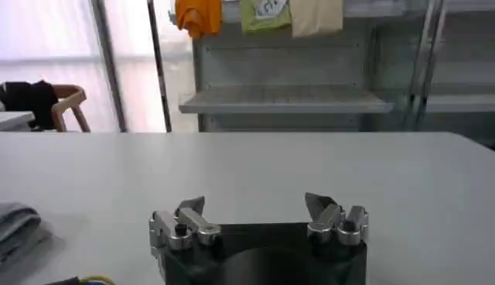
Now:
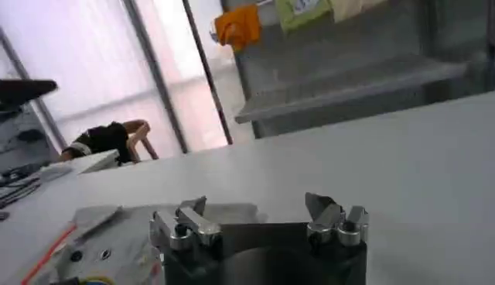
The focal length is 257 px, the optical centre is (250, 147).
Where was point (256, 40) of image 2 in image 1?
[215, 33]
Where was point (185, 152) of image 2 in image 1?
[123, 130]
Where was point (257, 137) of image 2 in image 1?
[201, 130]
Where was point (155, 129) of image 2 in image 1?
[92, 99]
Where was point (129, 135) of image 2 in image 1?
[58, 99]
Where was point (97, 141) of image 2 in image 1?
[15, 98]
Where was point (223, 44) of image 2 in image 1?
[180, 28]
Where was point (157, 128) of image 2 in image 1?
[94, 98]
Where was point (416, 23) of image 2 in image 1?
[363, 57]
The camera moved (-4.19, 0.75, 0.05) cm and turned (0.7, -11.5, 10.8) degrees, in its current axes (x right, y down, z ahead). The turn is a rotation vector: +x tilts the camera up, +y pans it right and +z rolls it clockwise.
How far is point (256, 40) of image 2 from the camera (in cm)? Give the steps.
In image 1: (215, 33)
Lens distortion: small
Without the rotation = (215, 33) rotated by (-0.7, 11.5, -10.8) degrees = (247, 42)
Disparity in x = 247 - 256 = -9 px, too small to triangulate
Estimated depth: about 101.1 cm
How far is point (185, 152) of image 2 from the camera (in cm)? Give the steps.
In image 1: (123, 130)
Lens distortion: small
Without the rotation = (123, 130) rotated by (-0.7, 11.5, -10.8) degrees = (181, 152)
Disparity in x = 181 - 185 = -4 px, too small to triangulate
Estimated depth: about 203.8 cm
